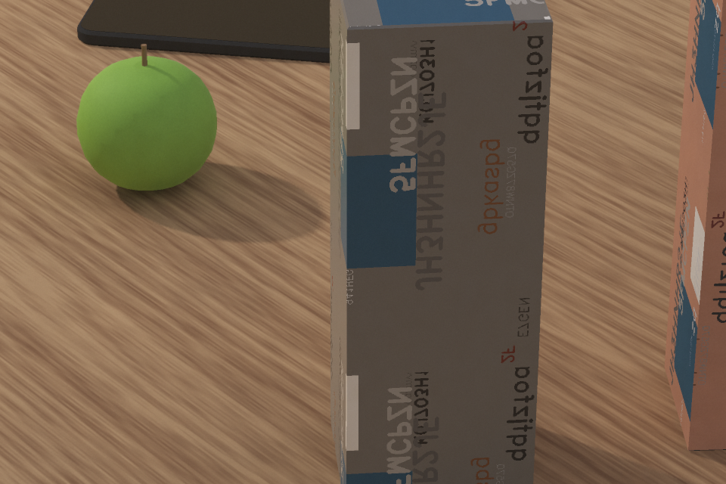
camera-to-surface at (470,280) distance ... 0.947 m
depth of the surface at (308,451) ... 1.035 m
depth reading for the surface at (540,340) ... 1.108 m
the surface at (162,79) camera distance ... 1.194 m
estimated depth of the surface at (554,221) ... 1.198 m
